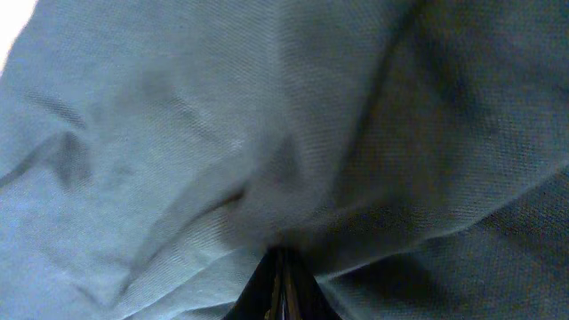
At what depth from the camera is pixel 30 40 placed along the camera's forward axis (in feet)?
0.360

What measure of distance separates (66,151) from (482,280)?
16.4 centimetres

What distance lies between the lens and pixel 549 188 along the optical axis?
0.073m

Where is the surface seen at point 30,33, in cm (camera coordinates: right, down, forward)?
(-9.5, -4.7, 10.8)

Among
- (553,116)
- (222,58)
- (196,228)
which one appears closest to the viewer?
(553,116)

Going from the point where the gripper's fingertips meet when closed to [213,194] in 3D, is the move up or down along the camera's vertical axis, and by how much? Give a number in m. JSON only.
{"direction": "up", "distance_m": 0.022}

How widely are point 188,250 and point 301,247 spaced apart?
4.9 centimetres

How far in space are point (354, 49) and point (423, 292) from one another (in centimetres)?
7.7

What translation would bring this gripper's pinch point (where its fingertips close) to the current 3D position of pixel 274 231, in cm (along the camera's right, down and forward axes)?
(-0.2, -1.1, 0.1)

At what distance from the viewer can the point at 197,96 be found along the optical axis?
9.5cm

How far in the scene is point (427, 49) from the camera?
0.071 meters

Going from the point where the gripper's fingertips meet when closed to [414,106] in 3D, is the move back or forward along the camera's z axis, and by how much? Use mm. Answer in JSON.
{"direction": "back", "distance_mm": 19}

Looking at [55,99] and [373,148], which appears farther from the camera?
[55,99]

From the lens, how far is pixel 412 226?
0.083 meters

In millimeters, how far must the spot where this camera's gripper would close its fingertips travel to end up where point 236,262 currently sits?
22

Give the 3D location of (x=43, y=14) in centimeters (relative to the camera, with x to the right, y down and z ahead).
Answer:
(-8.5, -5.2, 10.2)

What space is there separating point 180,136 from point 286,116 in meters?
0.041

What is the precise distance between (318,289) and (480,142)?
0.177ft

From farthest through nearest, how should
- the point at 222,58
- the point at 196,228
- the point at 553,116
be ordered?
the point at 196,228
the point at 222,58
the point at 553,116

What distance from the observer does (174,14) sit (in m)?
0.087

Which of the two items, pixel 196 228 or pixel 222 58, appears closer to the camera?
pixel 222 58

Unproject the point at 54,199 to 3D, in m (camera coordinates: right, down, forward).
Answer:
(-0.111, 0.020, 0.139)

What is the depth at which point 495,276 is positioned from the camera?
8.2 cm

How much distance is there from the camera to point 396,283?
9.4 centimetres

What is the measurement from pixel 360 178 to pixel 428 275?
0.127 ft

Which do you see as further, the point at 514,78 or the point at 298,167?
the point at 298,167

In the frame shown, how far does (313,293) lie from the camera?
0.063 metres
